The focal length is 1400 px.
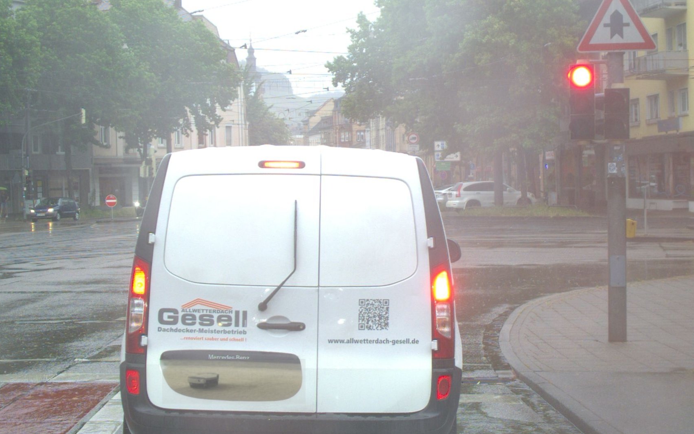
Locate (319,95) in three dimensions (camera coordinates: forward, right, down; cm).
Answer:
(688, -14, -59)

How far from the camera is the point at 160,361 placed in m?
6.86

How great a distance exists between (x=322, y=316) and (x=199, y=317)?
60 centimetres

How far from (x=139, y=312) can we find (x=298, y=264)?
822 millimetres

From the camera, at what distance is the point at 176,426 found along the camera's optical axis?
6.85 m

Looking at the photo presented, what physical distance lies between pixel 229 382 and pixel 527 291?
5.02 ft

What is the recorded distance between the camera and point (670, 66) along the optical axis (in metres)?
11.9

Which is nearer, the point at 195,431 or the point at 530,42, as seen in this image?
the point at 195,431

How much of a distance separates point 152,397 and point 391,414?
117 centimetres

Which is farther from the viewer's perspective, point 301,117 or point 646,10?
point 646,10

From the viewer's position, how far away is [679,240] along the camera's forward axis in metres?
11.8

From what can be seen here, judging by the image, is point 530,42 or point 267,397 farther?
point 530,42

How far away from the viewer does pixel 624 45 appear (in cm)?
1470

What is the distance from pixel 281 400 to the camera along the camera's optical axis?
22.4ft

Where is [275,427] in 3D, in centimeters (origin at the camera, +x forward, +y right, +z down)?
(678, -35, 101)

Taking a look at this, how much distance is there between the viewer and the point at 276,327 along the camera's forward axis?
6.86 meters

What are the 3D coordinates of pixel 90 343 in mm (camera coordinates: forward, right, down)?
(6751, -1240, 604)

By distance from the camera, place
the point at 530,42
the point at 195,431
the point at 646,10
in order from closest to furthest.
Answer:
the point at 195,431 < the point at 646,10 < the point at 530,42

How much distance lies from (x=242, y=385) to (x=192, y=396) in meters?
0.25

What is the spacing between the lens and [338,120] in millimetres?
6821

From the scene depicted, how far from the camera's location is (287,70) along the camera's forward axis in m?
6.84

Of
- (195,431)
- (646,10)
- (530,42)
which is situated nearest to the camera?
(195,431)

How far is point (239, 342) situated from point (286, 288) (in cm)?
35
